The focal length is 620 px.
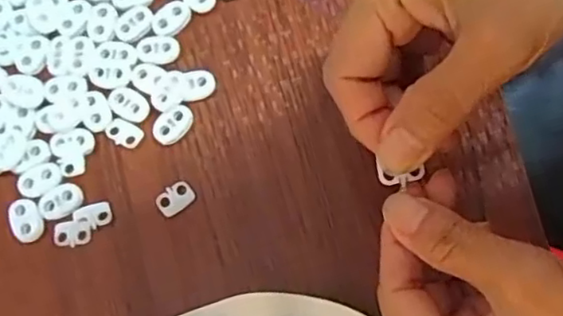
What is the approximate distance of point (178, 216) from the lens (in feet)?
1.08

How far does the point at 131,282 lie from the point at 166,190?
4.9cm

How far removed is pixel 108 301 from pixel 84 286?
15mm

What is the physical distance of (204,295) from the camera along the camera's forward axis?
31.6 cm

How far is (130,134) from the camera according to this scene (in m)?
0.35

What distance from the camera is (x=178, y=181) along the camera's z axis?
1.094 feet

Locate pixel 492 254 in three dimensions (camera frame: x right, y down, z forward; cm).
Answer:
(7.0, 3.2, 20.0)

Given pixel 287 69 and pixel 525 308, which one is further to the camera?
pixel 287 69

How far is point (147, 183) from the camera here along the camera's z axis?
1.102 feet

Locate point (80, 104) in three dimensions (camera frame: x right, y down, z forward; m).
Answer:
(-0.104, -0.027, 0.350)

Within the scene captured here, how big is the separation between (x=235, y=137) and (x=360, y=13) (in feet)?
0.42

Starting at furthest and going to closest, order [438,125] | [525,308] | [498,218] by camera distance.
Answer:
[498,218] > [438,125] > [525,308]

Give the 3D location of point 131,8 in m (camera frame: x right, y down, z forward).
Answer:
(-0.079, -0.080, 0.361)

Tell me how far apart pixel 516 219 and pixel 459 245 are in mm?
134

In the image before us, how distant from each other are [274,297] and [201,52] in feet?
0.47

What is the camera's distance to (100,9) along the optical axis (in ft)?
1.19

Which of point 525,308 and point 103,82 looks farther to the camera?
point 103,82

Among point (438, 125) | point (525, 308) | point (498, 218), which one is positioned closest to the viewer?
point (525, 308)

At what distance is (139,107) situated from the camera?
1.137 ft

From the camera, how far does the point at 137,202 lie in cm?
33.6

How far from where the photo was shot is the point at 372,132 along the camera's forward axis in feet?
0.78

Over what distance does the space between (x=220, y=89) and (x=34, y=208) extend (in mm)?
113

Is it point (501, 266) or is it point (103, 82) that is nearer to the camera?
point (501, 266)
